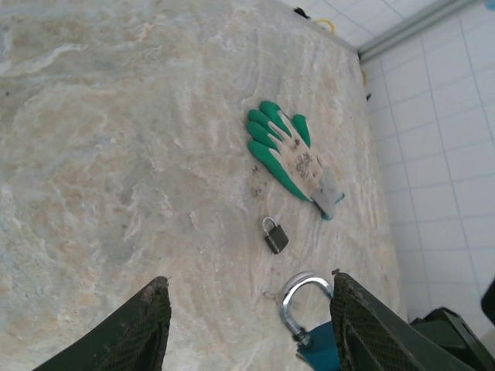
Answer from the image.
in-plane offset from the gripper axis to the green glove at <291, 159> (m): right 0.064 / down 0.102
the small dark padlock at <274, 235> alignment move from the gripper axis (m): right 0.036 / down 0.178
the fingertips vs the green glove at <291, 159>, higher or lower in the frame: lower
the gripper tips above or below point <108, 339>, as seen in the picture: above
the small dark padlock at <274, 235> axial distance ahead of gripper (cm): 27.0
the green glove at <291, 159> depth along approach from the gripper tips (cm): 35.7
